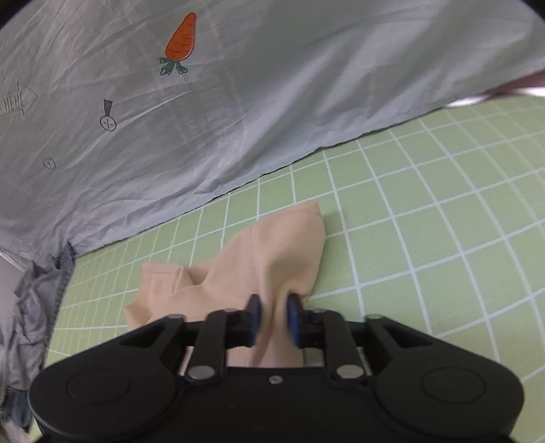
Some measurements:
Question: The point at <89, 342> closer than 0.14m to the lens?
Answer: no

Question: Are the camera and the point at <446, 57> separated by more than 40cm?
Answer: no

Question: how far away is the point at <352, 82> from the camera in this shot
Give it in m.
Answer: 0.218m

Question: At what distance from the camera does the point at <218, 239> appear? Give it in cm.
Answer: 24.8cm

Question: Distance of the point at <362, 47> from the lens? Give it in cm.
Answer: 19.0cm

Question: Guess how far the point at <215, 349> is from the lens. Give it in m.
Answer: 0.066m

